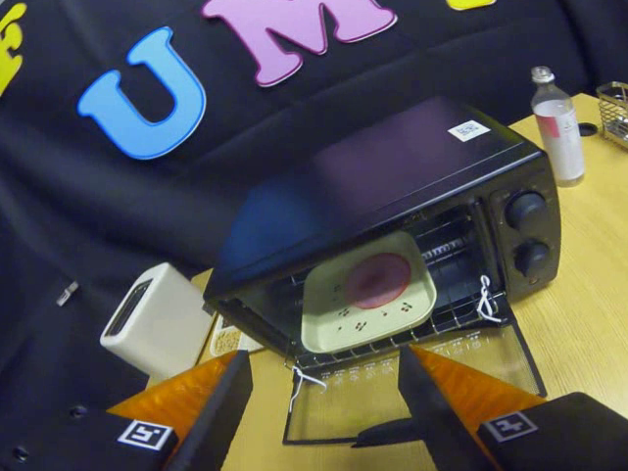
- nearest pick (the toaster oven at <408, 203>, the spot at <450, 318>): the toaster oven at <408, 203>
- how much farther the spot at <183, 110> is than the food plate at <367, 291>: 31.7 cm
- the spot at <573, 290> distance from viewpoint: 26.5 cm
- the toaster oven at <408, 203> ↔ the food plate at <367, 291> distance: 13.9 cm
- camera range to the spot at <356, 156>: 34.1 cm
